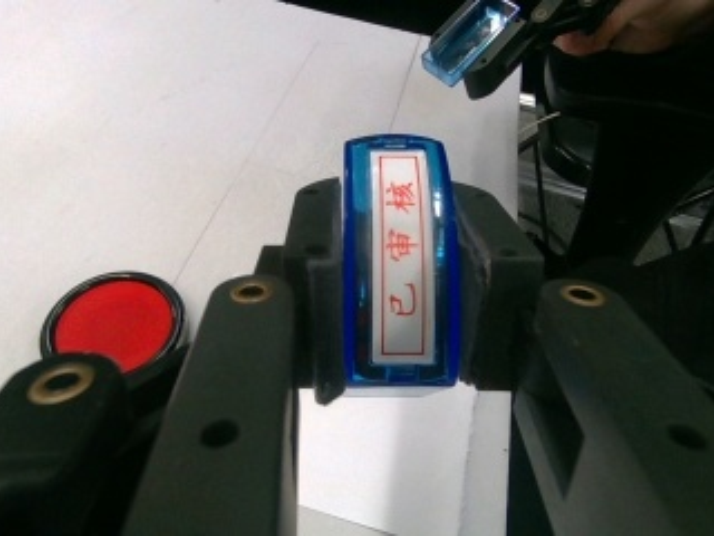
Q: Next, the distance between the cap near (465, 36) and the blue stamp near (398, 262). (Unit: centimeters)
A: 19.8 cm
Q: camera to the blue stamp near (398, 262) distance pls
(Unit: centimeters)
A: 9.9 cm
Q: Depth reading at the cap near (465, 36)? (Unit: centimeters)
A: 25.0 cm
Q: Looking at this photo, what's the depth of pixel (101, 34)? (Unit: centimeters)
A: 42.1 cm
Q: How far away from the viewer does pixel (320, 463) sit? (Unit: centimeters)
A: 22.9 cm
